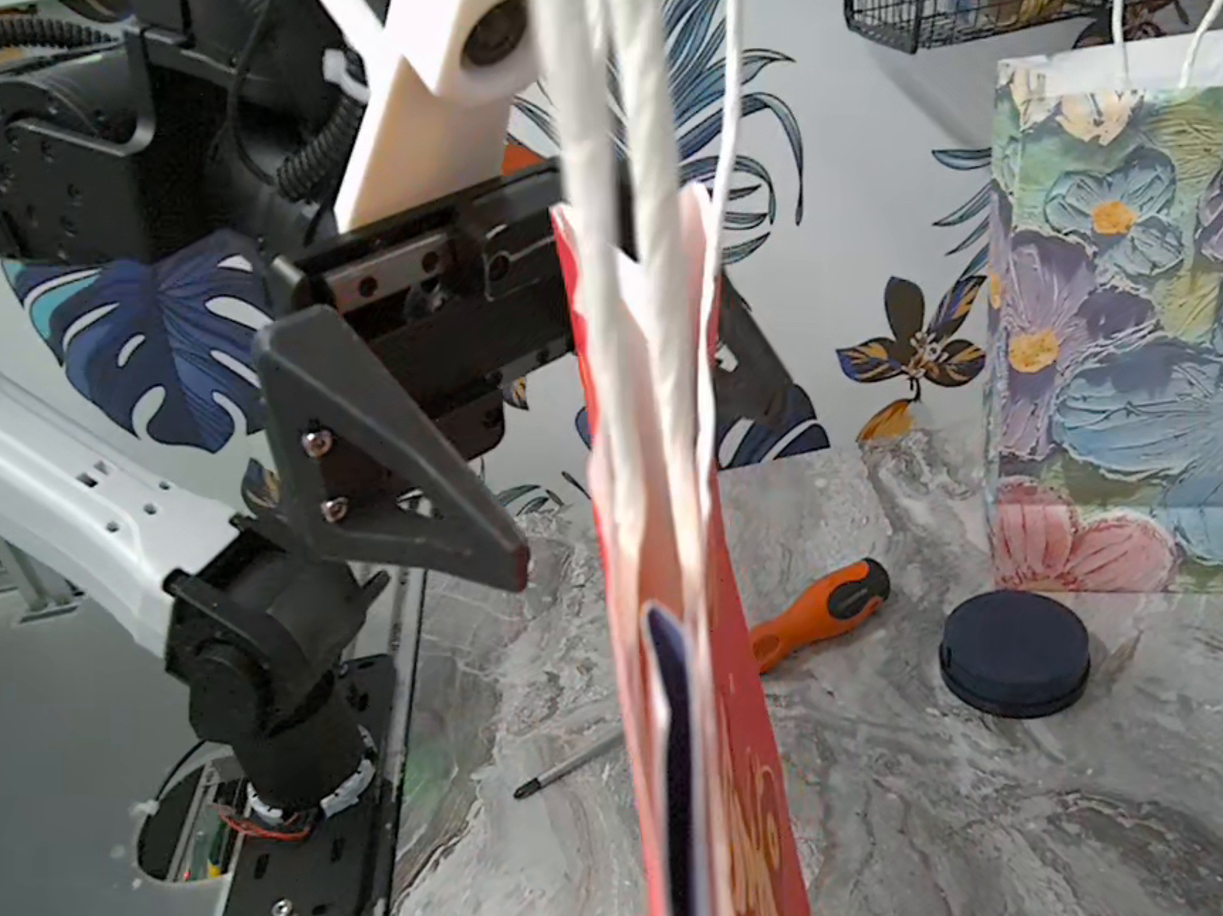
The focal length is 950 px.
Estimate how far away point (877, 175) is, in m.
0.73
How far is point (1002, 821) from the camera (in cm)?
47.1
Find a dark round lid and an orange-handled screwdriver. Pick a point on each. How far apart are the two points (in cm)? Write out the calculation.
Dark round lid: at (1009, 644), depth: about 53.9 cm
Orange-handled screwdriver: at (838, 601), depth: about 58.8 cm
Offset across the image: about 9.2 cm
Depth offset = 58.8 - 53.9 = 4.9 cm
Straight-line distance = sqrt(offset across the image^2 + depth offset^2) = sqrt(9.2^2 + 4.9^2) = 10.4 cm
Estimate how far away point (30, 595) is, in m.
0.75
